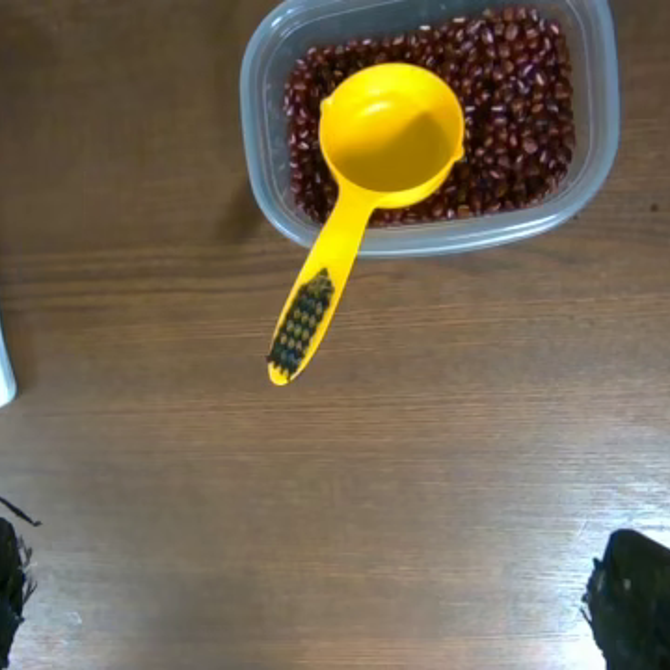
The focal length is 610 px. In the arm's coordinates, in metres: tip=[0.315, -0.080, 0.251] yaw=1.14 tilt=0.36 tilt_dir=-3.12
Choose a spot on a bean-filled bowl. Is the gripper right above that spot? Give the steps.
Bean-filled bowl: at (520, 54)
Spot straight below the gripper: (391, 349)
Offset right in the picture ≈ 0.058 m
Offset up in the picture ≈ 0.144 m
Picture right, in the arm's axes = (cos(yaw), sin(yaw)) = (cos(1.14), sin(1.14)) = (0.418, 0.909)
Picture up, in the arm's axes = (-sin(yaw), cos(yaw)) = (-0.909, 0.418)
Move = offset right * picture right + offset up * picture up = 0.058 * (0.418, 0.909) + 0.144 * (-0.909, 0.418) = (-0.107, 0.113) m
New position = tip + move = (0.315, -0.080) + (-0.107, 0.113) = (0.208, 0.033) m
Length of the move = sqrt((-0.107)^2 + 0.113^2) = 0.156 m
Lined up (within 0.02 m)? 0.156 >= 0.02, so no
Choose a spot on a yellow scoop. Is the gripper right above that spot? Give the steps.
Yellow scoop: at (391, 118)
Spot straight below the gripper: (391, 349)
Offset right in the picture ≈ 0.001 m
Offset up in the picture ≈ 0.116 m
Picture right, in the arm's axes = (cos(yaw), sin(yaw)) = (cos(1.14), sin(1.14)) = (0.418, 0.909)
Picture up, in the arm's axes = (-sin(yaw), cos(yaw)) = (-0.909, 0.418)
Move = offset right * picture right + offset up * picture up = 0.001 * (0.418, 0.909) + 0.116 * (-0.909, 0.418) = (-0.105, 0.049) m
New position = tip + move = (0.315, -0.080) + (-0.105, 0.049) = (0.210, -0.031) m
Length of the move = sqrt((-0.105)^2 + 0.049^2) = 0.116 m
Lined up (within 0.02 m)? 0.116 >= 0.02, so no
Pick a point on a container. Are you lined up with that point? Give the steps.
Container: at (471, 233)
Spot straight below the gripper: (391, 349)
Offset right in the picture ≈ 0.036 m
Offset up in the picture ≈ 0.062 m
Picture right, in the arm's axes = (cos(yaw), sin(yaw)) = (cos(1.14), sin(1.14)) = (0.418, 0.909)
Picture up, in the arm's axes = (-sin(yaw), cos(yaw)) = (-0.909, 0.418)
Move = offset right * picture right + offset up * picture up = 0.036 * (0.418, 0.909) + 0.062 * (-0.909, 0.418) = (-0.041, 0.059) m
New position = tip + move = (0.315, -0.080) + (-0.041, 0.059) = (0.274, -0.021) m
Length of the move = sqrt((-0.041)^2 + 0.059^2) = 0.072 m
Lined up (within 0.02 m)? 0.072 >= 0.02, so no
